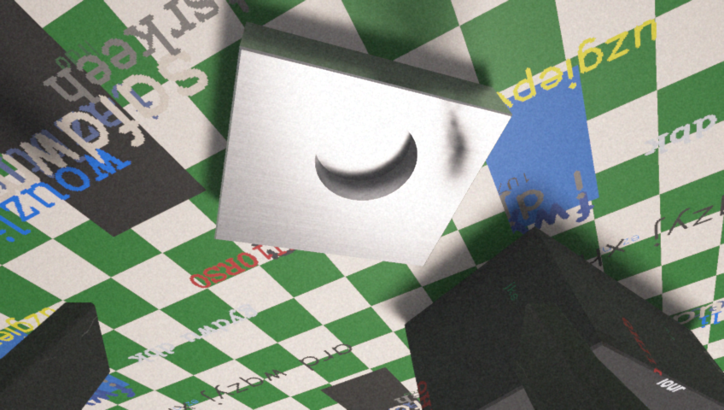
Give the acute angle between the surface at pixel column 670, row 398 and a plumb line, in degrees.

Approx. 90 deg.

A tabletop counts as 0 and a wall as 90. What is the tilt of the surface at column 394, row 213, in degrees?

Approx. 0 deg.

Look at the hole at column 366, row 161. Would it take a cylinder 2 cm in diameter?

Yep.

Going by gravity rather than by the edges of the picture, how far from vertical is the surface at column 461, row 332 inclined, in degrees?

Approx. 0 deg.

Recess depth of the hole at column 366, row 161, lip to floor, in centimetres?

Approx. 1 cm.

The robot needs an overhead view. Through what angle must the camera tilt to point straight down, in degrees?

Approx. 42 deg.

